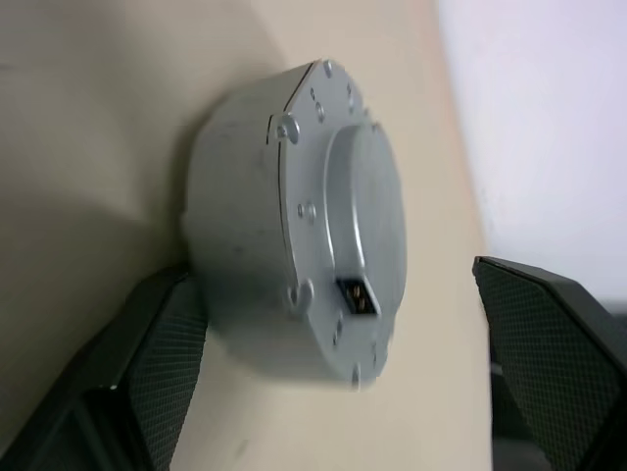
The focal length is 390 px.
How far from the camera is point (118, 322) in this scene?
0.065 metres

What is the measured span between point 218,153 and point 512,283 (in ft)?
0.228

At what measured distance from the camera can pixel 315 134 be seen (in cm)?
8.9

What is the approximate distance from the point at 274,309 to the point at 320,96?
2.05 inches

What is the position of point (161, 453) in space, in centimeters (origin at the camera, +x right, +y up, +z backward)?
(-2.7, -3.9, -6.8)

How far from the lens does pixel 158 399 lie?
66 millimetres

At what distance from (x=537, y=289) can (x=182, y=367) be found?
7.2 cm

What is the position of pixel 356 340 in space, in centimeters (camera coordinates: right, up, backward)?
(1.1, -2.6, -9.9)

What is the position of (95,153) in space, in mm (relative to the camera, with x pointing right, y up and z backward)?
(-43, 17, -76)

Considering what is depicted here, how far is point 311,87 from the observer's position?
0.295ft

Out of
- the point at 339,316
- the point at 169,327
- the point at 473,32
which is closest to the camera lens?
the point at 169,327

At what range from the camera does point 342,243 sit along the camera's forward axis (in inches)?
3.47

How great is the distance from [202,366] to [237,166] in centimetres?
4.8

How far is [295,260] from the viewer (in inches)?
3.02

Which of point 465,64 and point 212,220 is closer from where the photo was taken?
point 212,220

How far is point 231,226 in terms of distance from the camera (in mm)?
80

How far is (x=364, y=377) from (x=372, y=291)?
0.079ft

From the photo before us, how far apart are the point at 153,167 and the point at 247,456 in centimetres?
7.6

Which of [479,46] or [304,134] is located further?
[479,46]

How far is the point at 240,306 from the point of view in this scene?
8.4cm

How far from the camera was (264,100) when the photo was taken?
0.288ft

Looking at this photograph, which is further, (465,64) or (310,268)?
(465,64)

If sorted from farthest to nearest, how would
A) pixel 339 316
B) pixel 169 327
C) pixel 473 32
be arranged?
pixel 473 32 > pixel 339 316 > pixel 169 327
